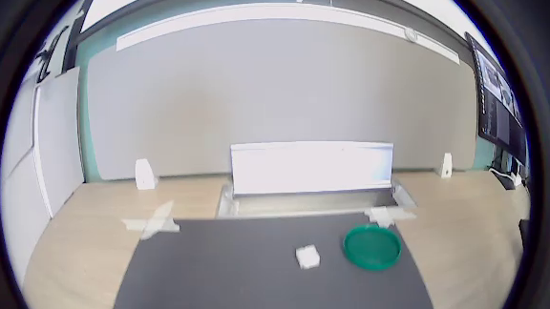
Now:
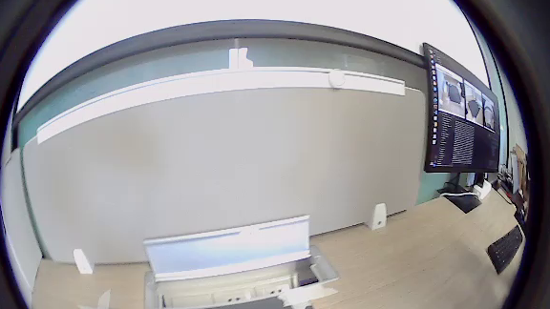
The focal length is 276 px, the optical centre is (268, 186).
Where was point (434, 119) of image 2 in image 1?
[482, 92]
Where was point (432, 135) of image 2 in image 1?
[481, 106]
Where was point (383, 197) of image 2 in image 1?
[449, 148]
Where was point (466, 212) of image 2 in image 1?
[506, 189]
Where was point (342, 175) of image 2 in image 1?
[419, 114]
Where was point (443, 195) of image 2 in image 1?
[491, 170]
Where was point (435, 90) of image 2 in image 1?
[480, 69]
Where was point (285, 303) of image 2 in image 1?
[371, 218]
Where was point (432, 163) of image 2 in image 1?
[483, 130]
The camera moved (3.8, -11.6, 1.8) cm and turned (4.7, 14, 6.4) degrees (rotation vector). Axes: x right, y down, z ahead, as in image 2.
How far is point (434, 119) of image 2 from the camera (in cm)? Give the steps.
Same point in image 1: (482, 92)
Lens distortion: too large to triangulate
Depth by eye ≈ 50.8 cm
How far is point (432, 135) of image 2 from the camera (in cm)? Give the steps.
Same point in image 1: (481, 106)
Lens distortion: too large to triangulate
Depth by eye ≈ 52.3 cm
